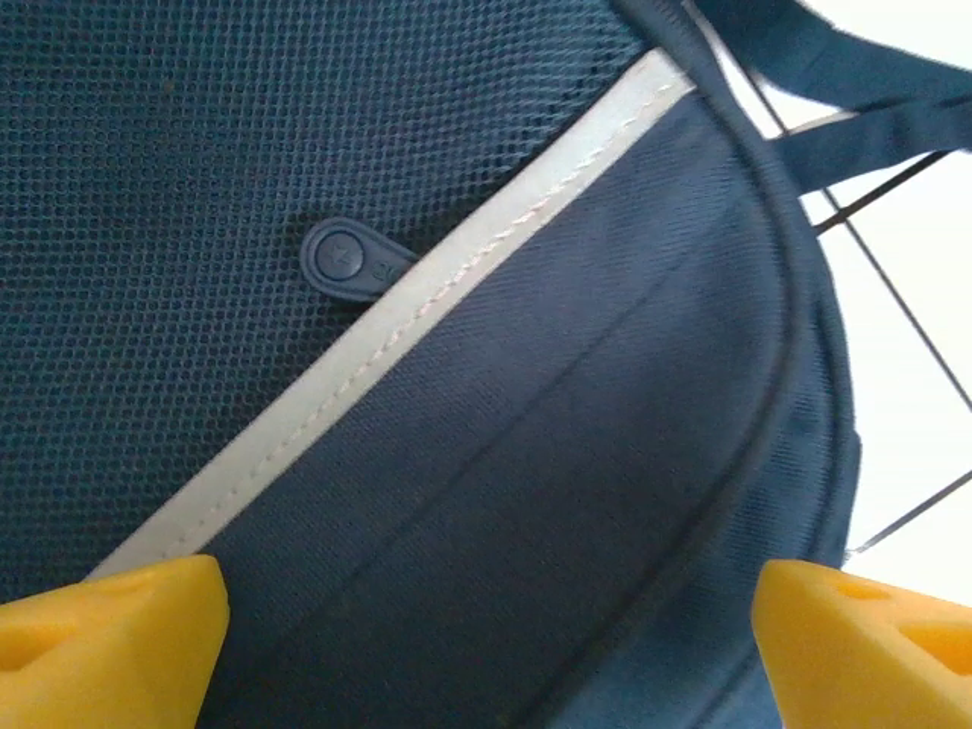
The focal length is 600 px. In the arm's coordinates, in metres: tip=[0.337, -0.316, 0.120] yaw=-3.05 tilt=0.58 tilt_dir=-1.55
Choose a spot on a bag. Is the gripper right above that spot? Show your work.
Bag: pixel (494, 494)
Where the gripper would land: (490, 581)
Offset right in the picture ≈ 0.000 m
Offset up in the picture ≈ 0.014 m
Picture right, in the arm's axes = (cos(yaw), sin(yaw)) = (cos(-3.05), sin(-3.05)) = (-0.996, -0.091)
Picture up, in the arm's axes = (-sin(yaw), cos(yaw)) = (0.091, -0.996)
Move = offset right × picture right + offset up × picture up = 0.000 × (-0.996, -0.091) + 0.014 × (0.091, -0.996) = (0.001, -0.014) m
Target = tip + move = (0.337, -0.316) + (0.001, -0.014) = (0.338, -0.330) m
Distance to move = √(0.001² + (-0.014)²) = 0.014 m
Lined up (within 0.02 m)? 0.014 < 0.02, so yes
